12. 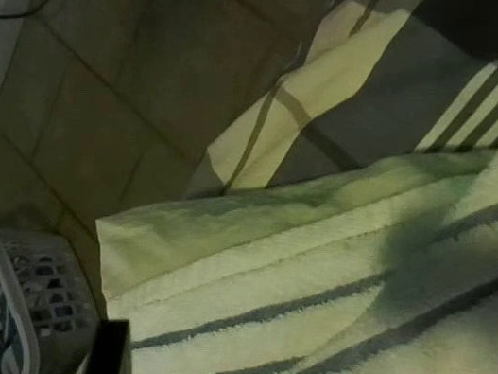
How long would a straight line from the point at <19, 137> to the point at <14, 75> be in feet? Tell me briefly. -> Looks like 0.5 ft.
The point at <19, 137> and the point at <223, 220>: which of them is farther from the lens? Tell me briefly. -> The farther one is the point at <19, 137>.
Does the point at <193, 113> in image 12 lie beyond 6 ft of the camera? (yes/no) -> No.
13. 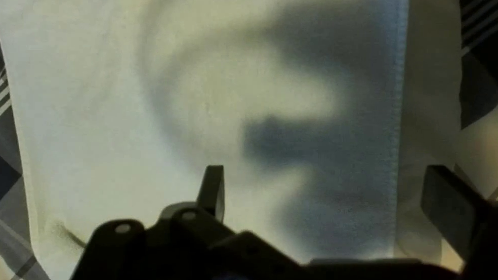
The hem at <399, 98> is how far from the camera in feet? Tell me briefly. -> It's about 0.9 ft away.
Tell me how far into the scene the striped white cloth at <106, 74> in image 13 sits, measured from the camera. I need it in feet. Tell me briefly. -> Roughly 1.1 ft from the viewpoint.
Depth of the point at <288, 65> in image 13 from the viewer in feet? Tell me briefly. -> Depth: 0.9 ft.
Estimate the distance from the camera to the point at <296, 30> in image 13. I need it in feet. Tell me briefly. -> Maybe 0.9 ft.
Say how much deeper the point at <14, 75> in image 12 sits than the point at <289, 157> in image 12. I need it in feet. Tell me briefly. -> 4.3 ft more distance.
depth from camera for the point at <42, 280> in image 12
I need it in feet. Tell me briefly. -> The point at <42, 280> in image 12 sits about 4.7 ft away.
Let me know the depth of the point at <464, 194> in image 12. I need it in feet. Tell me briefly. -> About 0.9 ft from the camera.
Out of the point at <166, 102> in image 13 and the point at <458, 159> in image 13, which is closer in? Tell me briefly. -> The point at <166, 102> in image 13 is nearer.
